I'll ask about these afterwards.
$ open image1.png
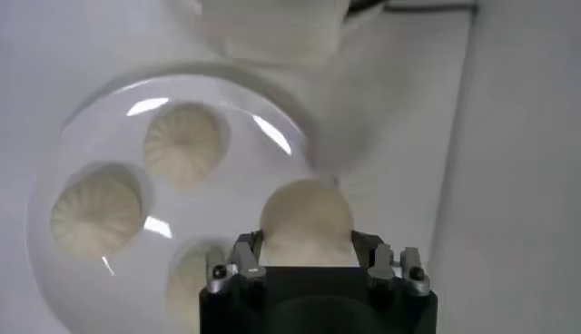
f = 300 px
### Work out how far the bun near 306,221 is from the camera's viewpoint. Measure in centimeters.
22.7 centimeters

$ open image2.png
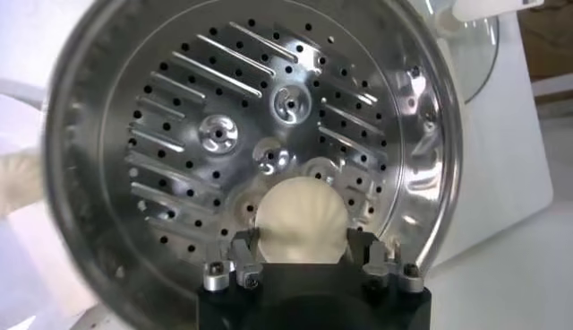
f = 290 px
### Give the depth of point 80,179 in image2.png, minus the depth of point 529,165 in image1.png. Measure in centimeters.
-16.1 centimeters

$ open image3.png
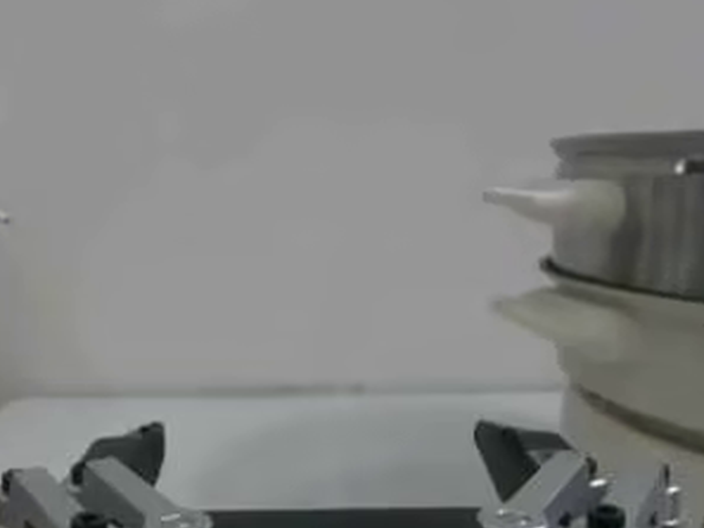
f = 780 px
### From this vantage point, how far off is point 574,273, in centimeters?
41.4 centimeters

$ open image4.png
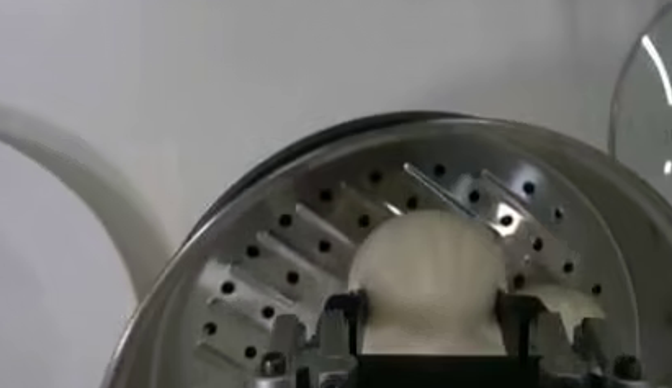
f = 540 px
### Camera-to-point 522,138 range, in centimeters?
22.2 centimeters

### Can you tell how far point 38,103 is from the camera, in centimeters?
40.7 centimeters

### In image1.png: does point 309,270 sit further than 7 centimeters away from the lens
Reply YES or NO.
YES

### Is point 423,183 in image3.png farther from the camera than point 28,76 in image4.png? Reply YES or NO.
YES

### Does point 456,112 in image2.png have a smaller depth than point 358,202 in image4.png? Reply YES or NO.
YES

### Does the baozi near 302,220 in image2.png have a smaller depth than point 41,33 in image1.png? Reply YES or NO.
YES

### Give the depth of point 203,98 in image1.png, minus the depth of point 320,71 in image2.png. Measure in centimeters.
6.0 centimeters

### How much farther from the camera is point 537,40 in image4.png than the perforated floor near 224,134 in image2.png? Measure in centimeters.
17.9 centimeters

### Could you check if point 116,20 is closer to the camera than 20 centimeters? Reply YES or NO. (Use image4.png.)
NO

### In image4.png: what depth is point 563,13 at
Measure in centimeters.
44.4 centimeters

